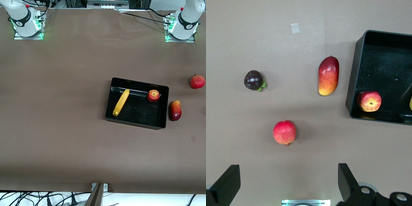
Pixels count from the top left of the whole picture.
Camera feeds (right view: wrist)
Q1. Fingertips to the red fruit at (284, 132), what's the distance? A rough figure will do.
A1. 371 mm away.

